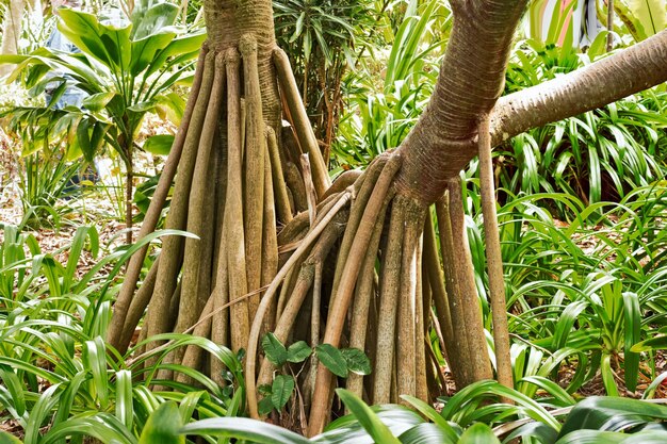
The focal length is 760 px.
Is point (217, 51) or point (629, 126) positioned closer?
point (217, 51)

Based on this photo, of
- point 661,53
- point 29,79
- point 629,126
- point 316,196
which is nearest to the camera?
point 661,53

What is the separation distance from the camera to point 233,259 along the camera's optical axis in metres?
2.15

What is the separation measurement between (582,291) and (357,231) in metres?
1.00

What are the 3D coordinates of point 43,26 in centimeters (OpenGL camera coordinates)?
(-319, 215, -832)

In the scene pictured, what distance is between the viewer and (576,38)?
30.9ft

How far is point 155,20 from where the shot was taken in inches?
130

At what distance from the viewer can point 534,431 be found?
145 cm

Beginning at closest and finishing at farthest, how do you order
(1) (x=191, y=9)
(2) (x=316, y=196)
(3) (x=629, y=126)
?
(2) (x=316, y=196)
(3) (x=629, y=126)
(1) (x=191, y=9)

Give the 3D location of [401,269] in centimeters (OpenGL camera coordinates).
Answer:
(18, -13, -204)

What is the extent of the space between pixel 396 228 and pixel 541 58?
324 cm

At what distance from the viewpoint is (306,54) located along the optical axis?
439 centimetres

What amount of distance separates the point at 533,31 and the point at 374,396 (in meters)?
5.16

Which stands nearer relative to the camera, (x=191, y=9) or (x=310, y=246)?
(x=310, y=246)

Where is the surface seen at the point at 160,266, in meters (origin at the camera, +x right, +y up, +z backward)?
(-0.53, -0.14, -2.31)

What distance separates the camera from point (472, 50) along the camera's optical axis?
1678 mm

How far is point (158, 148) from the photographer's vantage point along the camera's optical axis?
322 centimetres

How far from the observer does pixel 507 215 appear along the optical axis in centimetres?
346

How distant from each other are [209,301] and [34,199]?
390 cm

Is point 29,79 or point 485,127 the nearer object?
point 485,127

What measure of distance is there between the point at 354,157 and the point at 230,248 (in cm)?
278

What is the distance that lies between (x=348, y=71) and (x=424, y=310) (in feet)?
13.4

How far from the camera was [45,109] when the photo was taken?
11.0 feet
